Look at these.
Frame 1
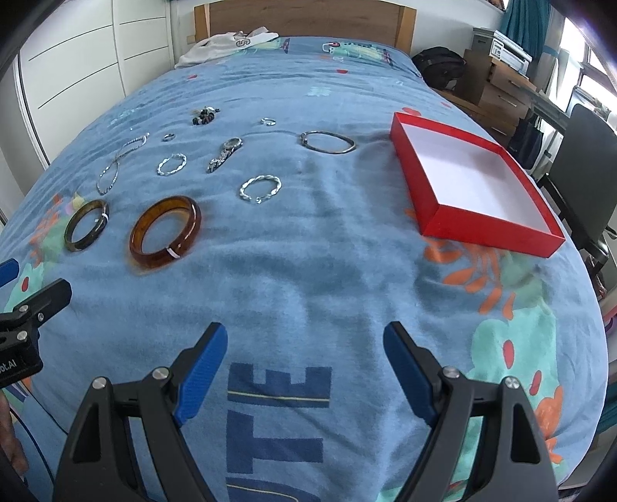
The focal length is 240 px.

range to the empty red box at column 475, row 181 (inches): 9.9
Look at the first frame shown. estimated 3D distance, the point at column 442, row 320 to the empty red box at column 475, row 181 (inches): 9.0
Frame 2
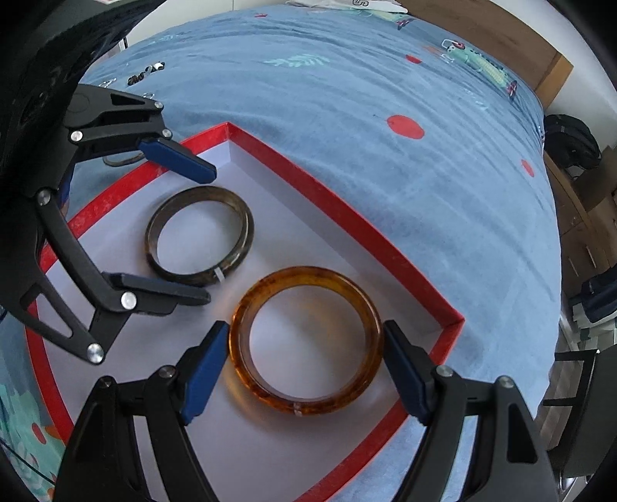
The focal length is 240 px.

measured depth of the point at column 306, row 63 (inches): 10.2
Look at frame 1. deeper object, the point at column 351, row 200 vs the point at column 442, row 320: point at column 351, row 200
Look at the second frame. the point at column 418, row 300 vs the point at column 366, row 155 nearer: point at column 418, row 300
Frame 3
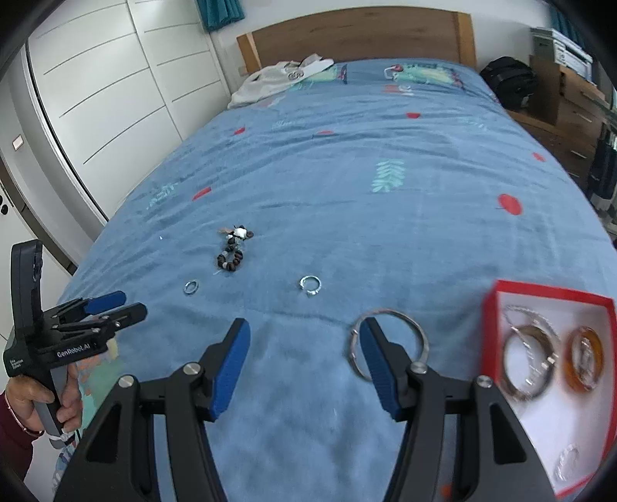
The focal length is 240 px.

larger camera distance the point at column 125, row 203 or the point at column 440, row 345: point at column 125, row 203
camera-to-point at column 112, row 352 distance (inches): 9.7
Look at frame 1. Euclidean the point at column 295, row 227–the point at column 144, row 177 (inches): 8.4
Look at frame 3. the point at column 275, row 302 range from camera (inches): 9.4
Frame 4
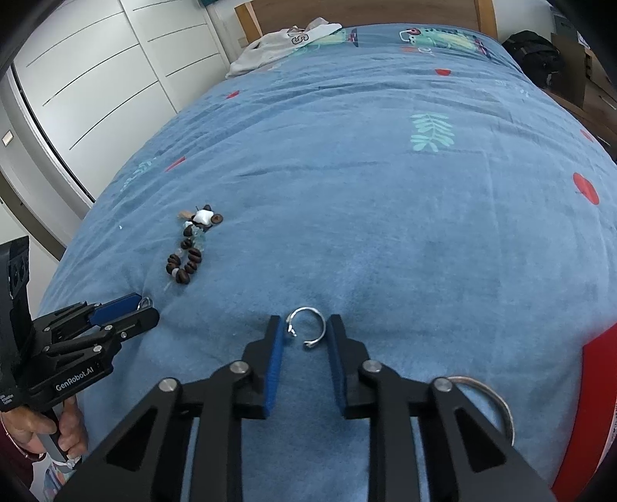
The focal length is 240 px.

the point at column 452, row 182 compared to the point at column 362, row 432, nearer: point at column 362, row 432
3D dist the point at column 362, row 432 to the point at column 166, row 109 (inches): 59.6
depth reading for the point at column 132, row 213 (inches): 10.4
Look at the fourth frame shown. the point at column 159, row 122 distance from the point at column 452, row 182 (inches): 55.1
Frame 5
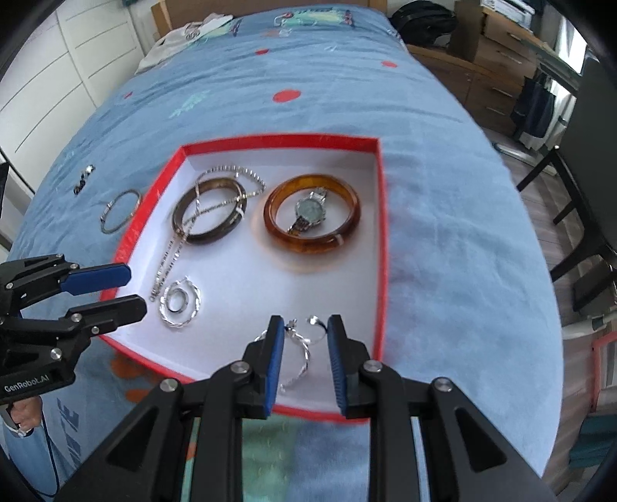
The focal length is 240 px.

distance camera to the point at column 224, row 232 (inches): 7.4
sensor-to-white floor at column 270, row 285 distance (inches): 6.6
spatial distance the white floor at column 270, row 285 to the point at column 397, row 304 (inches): 3.5
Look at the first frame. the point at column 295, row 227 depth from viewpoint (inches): 7.2
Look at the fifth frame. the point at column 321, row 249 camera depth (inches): 6.7
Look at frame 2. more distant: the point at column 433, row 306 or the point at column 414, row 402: point at column 433, row 306
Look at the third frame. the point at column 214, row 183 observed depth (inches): 17.7
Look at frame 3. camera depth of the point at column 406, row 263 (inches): 9.1
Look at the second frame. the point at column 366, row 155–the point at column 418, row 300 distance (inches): 5.1
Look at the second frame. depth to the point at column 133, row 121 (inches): 4.0
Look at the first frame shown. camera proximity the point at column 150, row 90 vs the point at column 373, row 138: point at column 373, row 138
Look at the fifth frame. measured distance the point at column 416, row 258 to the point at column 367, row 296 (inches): 1.9
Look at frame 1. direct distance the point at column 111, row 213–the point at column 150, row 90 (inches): 29.2
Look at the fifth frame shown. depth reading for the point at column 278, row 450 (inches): 4.4
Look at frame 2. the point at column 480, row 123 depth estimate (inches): 10.8
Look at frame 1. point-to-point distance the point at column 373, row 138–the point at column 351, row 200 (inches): 6.1
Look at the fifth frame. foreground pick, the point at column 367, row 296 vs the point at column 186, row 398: point at column 186, row 398
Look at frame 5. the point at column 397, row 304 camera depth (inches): 5.8
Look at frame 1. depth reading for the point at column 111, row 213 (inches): 8.0
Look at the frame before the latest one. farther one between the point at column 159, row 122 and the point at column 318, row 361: point at column 159, row 122
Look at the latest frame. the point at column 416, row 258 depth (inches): 6.3
